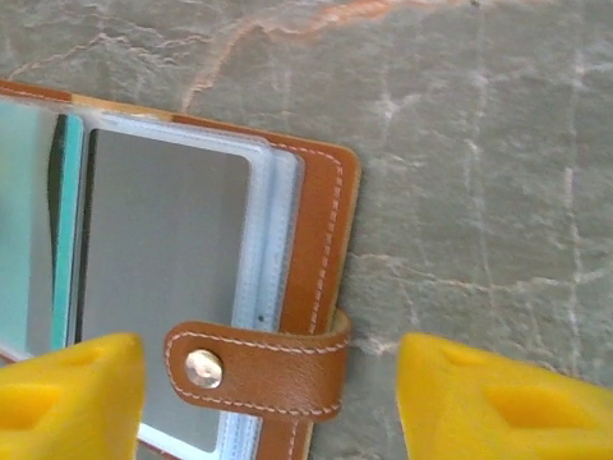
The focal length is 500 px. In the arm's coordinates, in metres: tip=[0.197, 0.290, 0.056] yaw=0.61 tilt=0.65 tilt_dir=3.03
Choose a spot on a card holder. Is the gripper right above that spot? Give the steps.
Card holder: at (318, 238)
Where the gripper would land: (337, 309)
Error right in the image ≈ -0.005 m
Error up in the image ≈ 0.018 m
Image right, in the arm's axes = (cos(yaw), sin(yaw)) = (cos(0.61), sin(0.61)) = (0.820, 0.573)
Image up, in the arm's axes = (-sin(yaw), cos(yaw)) = (-0.573, 0.820)
Move = error right * image right + error up * image up = -0.005 * (0.820, 0.573) + 0.018 * (-0.573, 0.820) = (-0.014, 0.012) m
Target = tip + move = (0.197, 0.290) + (-0.014, 0.012) = (0.183, 0.302) m
Length of the move = sqrt((-0.014)^2 + 0.012^2) = 0.018 m
Lined up (within 0.02 m)? 0.018 < 0.02, so yes
